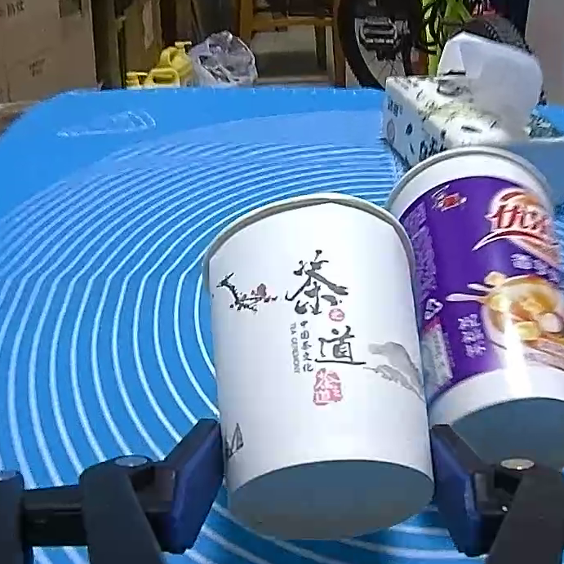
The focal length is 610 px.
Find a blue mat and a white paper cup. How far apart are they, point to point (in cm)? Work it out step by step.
Blue mat: pixel (2, 329), depth ≈ 25.7 cm
White paper cup: pixel (320, 361), depth ≈ 13.1 cm
Difference in the image plane ≈ 15.2 cm
Depth difference = 25.7 - 13.1 = 12.6 cm
Distance = √(difference in the image plane² + depth difference²) = √(15.2² + 12.6²) = 19.7 cm
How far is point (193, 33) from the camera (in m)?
1.84
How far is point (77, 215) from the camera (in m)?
0.35
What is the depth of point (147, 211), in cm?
35.4
